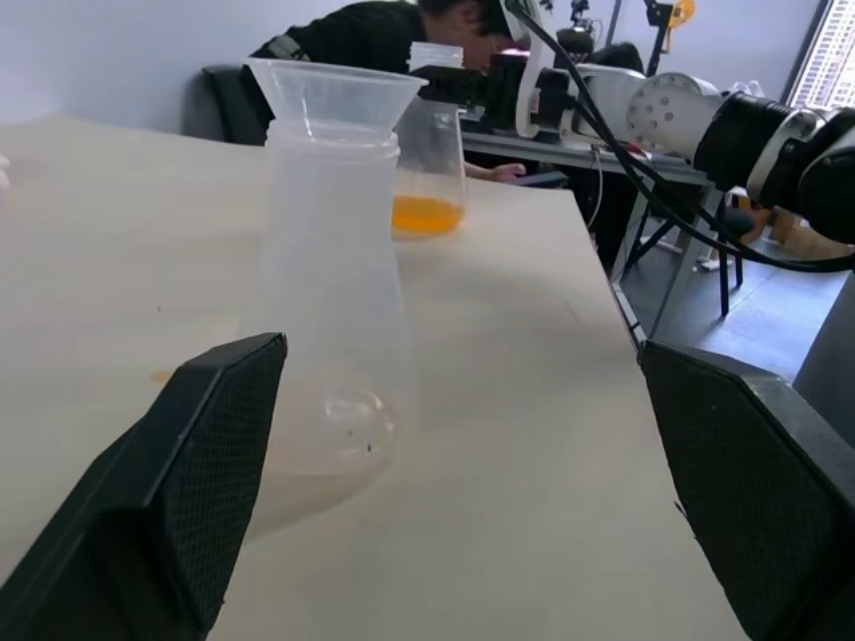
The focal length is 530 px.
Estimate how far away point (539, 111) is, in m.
0.38
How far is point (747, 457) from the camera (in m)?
0.07
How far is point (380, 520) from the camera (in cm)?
20.0
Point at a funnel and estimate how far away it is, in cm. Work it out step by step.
Pixel: (313, 96)
Edges: (329, 128), (337, 66)
Apparent size = sqrt((337 - 329)^2 + (128 - 66)^2) = 63 px
True size: about 1.7 cm
Depth = focal length * true size / apparent size = 530 * 1.7 / 63 = 14.3 cm
